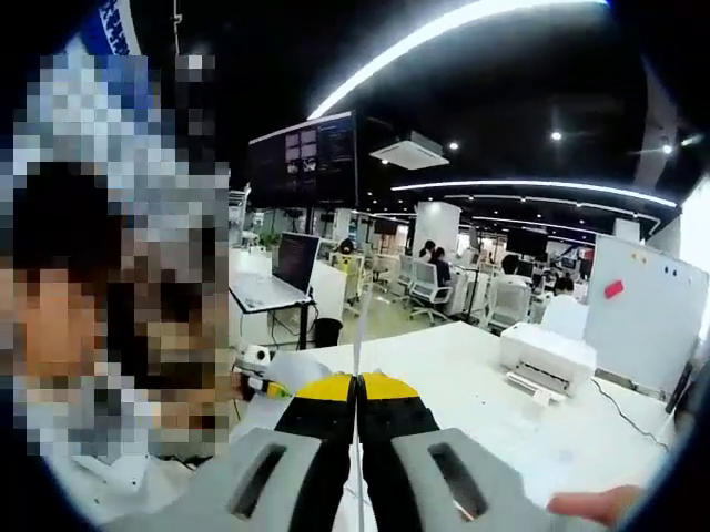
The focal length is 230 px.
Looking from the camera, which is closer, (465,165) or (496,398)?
(496,398)

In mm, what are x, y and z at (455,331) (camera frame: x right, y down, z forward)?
(505, 320, 1078)

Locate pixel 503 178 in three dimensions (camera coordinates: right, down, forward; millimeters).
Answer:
(2711, -1659, 3442)

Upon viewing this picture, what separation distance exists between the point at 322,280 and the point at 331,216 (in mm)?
3428

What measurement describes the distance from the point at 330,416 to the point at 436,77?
2.58 metres

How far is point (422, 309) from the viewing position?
348.7 centimetres

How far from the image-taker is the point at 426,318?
348.4cm

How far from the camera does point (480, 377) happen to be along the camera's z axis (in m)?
0.66

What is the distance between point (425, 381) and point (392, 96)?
9.088 ft

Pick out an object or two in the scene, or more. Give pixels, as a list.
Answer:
- white printer (549, 355)
- whiteboard (642, 327)

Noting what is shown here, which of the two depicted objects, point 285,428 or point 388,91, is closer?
point 285,428

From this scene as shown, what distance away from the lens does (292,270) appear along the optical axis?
3.213 ft

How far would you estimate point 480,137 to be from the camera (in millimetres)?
2553

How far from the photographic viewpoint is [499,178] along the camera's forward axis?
137.90 inches

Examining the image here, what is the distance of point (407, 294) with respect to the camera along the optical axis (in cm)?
404.2

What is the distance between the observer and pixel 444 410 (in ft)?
1.65

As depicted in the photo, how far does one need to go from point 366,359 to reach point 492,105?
2.77m

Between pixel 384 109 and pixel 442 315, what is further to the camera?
pixel 442 315
